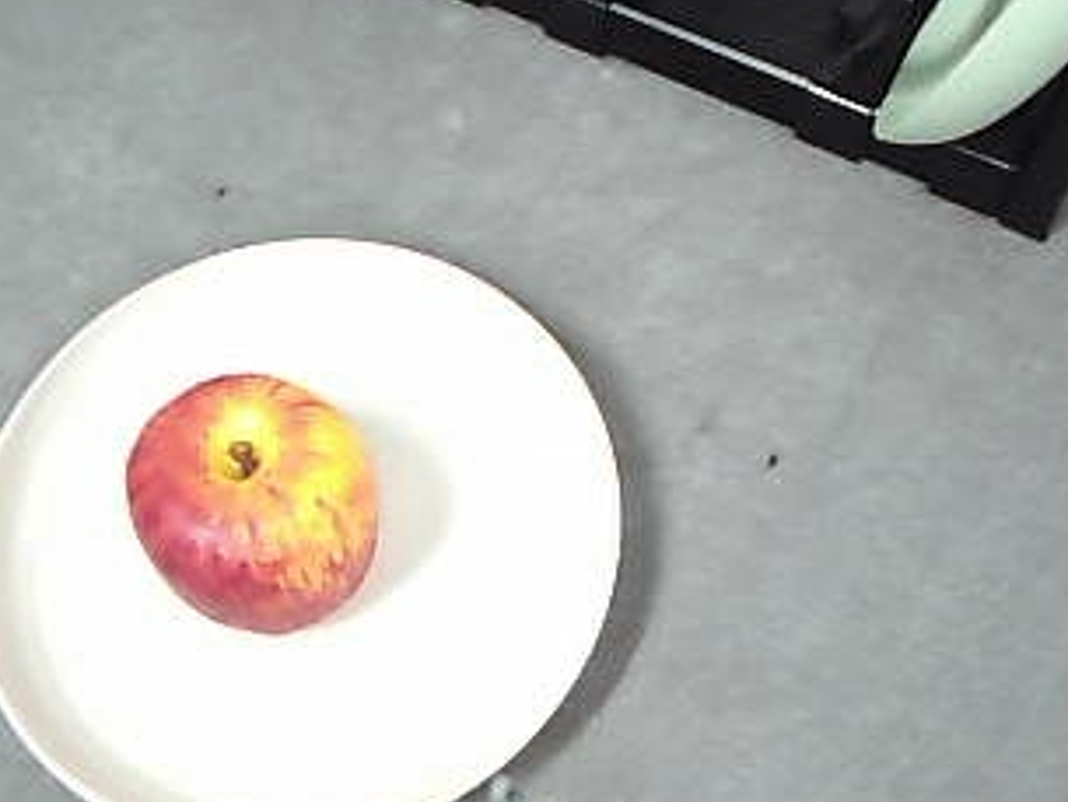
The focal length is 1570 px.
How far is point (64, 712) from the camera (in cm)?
47.5
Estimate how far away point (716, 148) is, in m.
0.543
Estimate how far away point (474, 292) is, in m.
0.511
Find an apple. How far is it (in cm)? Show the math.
Position in the image: (246, 471)
Edges: (252, 376), (252, 632)
Span in the image = 632 - 376 = 256 px
Real span ~ 7.4 cm
Distance = focal length * real span / span in the image = 1570 * 7.4 / 256 = 45.4 cm
